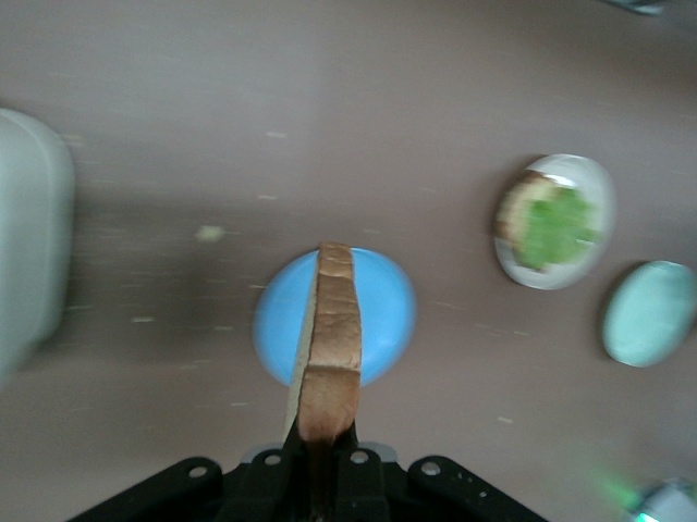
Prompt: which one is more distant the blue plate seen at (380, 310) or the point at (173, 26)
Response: the blue plate seen at (380, 310)

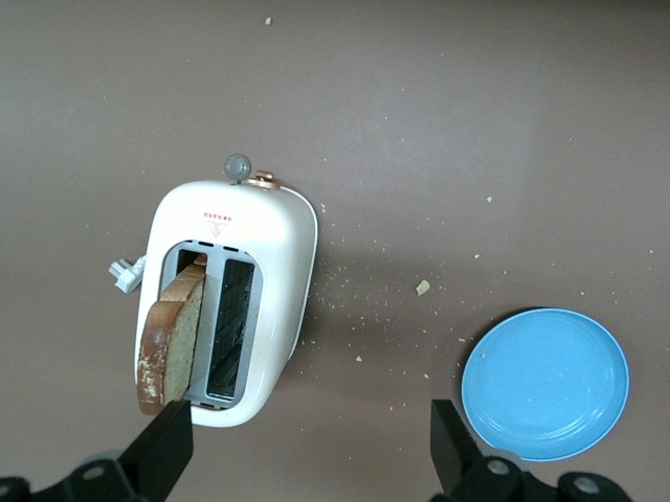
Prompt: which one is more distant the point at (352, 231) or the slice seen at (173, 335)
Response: the point at (352, 231)

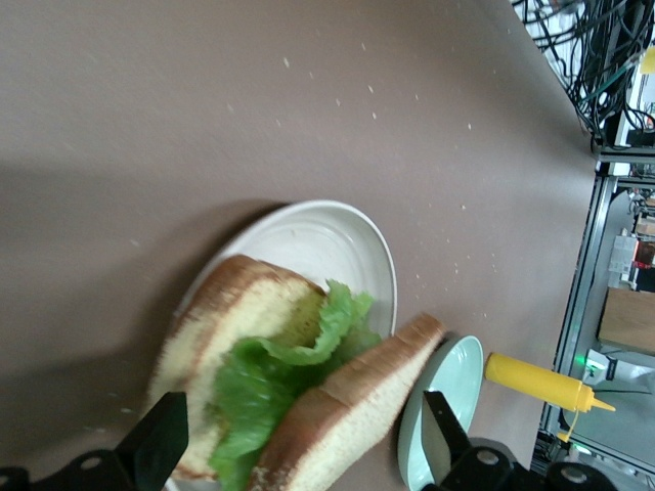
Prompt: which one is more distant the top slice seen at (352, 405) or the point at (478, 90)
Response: the point at (478, 90)

